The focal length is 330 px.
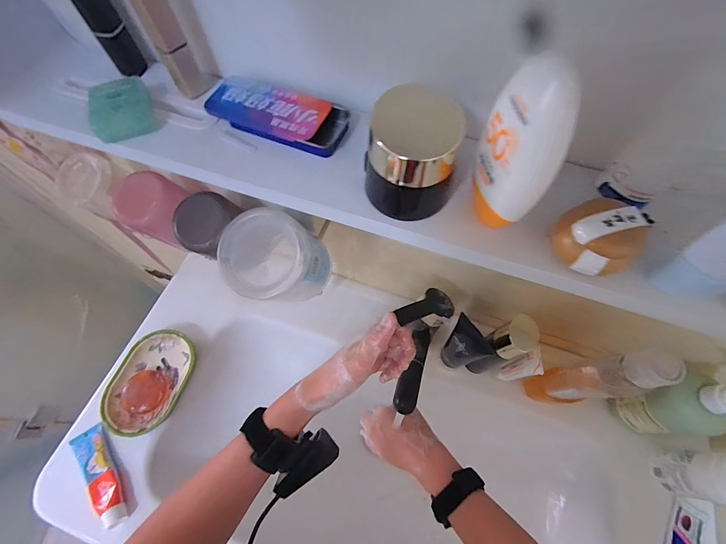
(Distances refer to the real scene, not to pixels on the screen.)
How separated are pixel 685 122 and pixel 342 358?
0.296m

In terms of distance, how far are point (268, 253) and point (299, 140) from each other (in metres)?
0.103

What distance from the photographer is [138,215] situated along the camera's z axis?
33.2cm

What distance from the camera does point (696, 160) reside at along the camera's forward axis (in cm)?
19.5

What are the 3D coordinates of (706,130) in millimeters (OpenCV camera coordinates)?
(190, -78, 185)

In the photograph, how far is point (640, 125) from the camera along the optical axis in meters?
0.200

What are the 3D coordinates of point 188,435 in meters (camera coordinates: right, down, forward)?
(-0.274, 0.257, 0.525)

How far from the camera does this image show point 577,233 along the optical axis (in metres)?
0.190

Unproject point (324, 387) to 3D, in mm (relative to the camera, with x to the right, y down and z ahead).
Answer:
(-37, 110, 318)

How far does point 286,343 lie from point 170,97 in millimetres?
407

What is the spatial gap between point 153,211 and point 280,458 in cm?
27.0

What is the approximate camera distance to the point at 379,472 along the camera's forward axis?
0.604m

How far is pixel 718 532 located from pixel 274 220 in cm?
68.9

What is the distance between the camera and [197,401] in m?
0.543

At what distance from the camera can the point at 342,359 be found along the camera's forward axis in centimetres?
32.3

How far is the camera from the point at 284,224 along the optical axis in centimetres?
29.6

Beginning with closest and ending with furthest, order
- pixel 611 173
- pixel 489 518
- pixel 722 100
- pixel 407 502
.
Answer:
pixel 722 100 → pixel 611 173 → pixel 489 518 → pixel 407 502

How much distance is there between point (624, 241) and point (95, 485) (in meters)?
0.654

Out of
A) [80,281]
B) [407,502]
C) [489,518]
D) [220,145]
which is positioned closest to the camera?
[220,145]

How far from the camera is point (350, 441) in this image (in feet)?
2.013

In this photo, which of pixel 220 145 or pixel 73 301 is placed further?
pixel 73 301

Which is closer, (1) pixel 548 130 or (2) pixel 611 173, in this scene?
(1) pixel 548 130

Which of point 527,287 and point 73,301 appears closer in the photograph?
point 527,287
